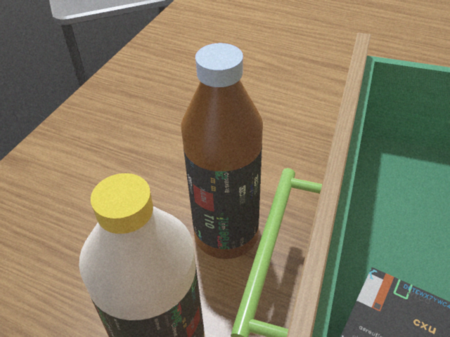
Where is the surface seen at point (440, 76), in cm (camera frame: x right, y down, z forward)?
(19.3, -8.2, 43.2)

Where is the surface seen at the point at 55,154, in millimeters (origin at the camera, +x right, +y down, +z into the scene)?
(-182, -15, 516)

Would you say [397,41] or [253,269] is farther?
[397,41]

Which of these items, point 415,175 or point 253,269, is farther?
point 415,175

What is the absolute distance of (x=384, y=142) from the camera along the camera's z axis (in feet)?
1.629

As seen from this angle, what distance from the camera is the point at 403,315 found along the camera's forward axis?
0.964ft

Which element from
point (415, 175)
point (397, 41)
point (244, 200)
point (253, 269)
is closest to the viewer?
point (253, 269)

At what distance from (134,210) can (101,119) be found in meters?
0.340

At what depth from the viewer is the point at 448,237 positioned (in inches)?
16.27

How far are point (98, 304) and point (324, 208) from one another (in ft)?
0.477

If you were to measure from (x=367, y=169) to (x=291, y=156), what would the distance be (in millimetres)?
79

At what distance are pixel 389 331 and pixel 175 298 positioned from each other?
129 mm

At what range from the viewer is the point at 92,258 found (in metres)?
0.263

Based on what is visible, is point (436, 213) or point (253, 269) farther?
point (436, 213)

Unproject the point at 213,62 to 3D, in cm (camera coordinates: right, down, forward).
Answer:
(-0.7, -6.6, 30.1)

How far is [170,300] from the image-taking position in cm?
27.1

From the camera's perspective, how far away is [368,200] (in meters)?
0.444

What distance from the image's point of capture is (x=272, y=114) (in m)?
0.553

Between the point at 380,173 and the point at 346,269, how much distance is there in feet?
0.384

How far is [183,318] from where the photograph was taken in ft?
0.970

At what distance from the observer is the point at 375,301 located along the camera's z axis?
0.986ft

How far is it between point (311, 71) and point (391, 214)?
0.798 ft

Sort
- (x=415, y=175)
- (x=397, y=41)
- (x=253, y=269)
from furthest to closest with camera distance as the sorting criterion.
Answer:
(x=397, y=41) → (x=415, y=175) → (x=253, y=269)
